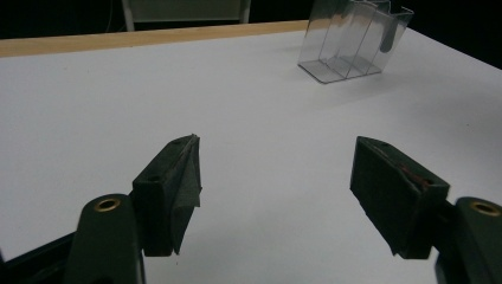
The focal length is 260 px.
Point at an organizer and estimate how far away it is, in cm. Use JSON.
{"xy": [356, 28], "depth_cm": 29.7}
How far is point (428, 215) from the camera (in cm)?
6.9
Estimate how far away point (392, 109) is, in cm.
31.7
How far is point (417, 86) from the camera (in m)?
0.374
